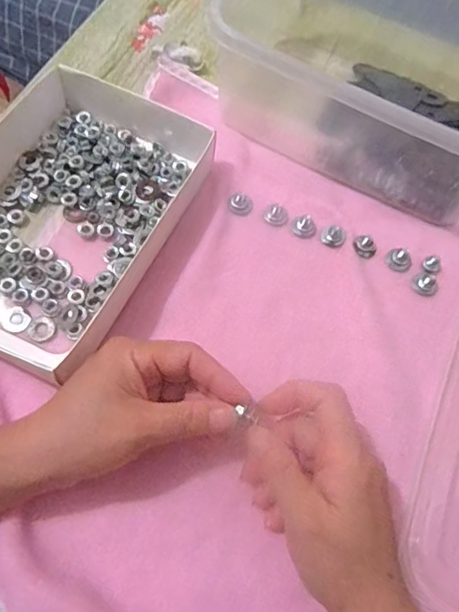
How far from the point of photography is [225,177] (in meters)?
0.363

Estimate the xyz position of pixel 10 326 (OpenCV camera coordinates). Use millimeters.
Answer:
(-144, 14, 308)

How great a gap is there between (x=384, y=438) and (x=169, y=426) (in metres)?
0.141

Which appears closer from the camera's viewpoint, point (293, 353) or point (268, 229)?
point (293, 353)

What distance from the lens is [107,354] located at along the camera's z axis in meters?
0.251

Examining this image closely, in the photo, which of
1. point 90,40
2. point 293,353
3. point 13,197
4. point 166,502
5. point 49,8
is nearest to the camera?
point 166,502

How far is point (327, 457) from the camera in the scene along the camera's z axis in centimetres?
22.7

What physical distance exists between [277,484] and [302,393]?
4.9 cm

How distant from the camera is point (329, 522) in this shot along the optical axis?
0.215 m

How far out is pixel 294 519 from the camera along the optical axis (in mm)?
221

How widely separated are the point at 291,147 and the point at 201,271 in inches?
5.36

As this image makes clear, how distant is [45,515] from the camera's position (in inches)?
10.00

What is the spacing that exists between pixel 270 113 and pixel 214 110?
0.047 m

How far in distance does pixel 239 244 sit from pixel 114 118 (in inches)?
5.77

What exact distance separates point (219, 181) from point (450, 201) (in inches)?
6.91

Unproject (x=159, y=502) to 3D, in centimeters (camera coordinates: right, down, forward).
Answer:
(-4.1, 11.4, 27.0)

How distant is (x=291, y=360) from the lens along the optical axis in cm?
31.2

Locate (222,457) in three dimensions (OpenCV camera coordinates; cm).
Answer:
(-0.4, 9.2, 28.3)

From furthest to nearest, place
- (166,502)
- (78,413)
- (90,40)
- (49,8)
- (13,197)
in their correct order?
(49,8), (90,40), (13,197), (166,502), (78,413)

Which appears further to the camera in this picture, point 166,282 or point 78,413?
point 166,282

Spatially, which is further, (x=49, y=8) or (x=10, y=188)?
(x=49, y=8)

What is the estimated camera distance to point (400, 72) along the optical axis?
434 millimetres

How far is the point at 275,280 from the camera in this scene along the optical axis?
0.337 metres
